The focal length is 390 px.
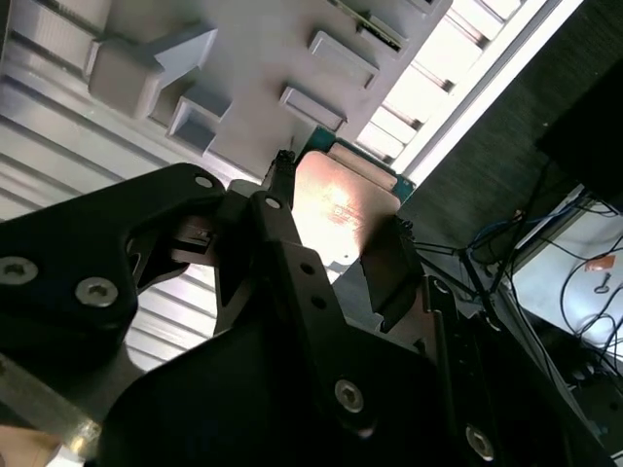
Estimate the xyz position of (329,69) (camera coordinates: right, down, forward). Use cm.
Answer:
(1.6, -12.9, 30.7)

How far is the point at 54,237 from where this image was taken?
68mm

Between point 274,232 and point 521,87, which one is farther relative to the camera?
point 521,87

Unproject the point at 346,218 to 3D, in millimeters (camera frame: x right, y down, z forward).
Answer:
(14, -5, 150)

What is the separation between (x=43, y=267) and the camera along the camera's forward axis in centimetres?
6.3

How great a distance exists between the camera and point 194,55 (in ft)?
0.915

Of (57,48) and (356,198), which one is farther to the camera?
(57,48)

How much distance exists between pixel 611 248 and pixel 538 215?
0.851 feet

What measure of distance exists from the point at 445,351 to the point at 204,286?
40.0cm

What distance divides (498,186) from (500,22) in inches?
43.17

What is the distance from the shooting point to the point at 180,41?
233mm

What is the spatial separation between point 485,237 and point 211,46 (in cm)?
120.3

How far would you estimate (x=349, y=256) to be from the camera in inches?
6.32

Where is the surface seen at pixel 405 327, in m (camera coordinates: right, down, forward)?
(0.028, 0.028, 0.112)

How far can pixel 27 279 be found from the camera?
0.060m

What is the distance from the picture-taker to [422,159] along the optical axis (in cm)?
35.6

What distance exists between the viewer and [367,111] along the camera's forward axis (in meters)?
0.326

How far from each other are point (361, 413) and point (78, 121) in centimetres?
38.2

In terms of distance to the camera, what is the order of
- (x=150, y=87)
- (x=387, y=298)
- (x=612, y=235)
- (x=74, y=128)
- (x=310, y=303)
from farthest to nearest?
(x=612, y=235) > (x=74, y=128) > (x=150, y=87) > (x=387, y=298) > (x=310, y=303)

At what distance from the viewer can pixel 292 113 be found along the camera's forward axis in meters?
0.330

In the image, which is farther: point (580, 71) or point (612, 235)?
point (612, 235)

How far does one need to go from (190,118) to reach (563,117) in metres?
1.192

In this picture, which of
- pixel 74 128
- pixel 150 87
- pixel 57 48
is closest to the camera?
pixel 150 87
